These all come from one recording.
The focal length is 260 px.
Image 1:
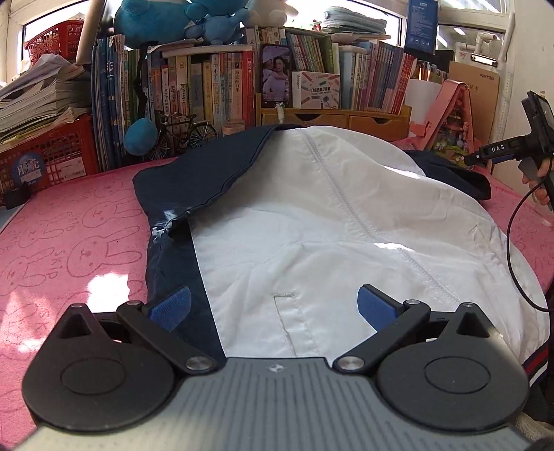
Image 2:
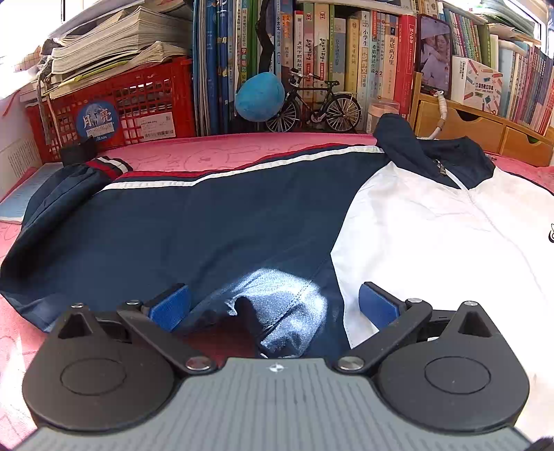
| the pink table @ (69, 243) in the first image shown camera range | 24.8 cm |
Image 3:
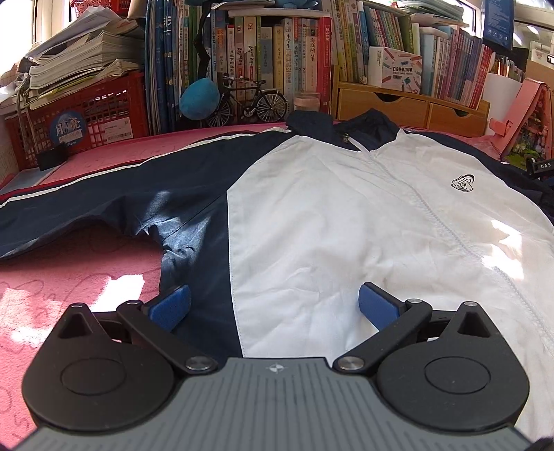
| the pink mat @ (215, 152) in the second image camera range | 33.2 cm |
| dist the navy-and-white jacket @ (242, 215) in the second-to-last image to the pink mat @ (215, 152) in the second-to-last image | 16.5 cm |
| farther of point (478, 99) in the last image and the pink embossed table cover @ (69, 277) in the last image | point (478, 99) in the last image |
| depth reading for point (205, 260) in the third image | 15.7 cm |
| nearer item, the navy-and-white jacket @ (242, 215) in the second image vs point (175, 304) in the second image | point (175, 304) in the second image |
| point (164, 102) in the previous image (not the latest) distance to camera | 34.0 cm |
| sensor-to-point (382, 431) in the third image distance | 3.5 cm |
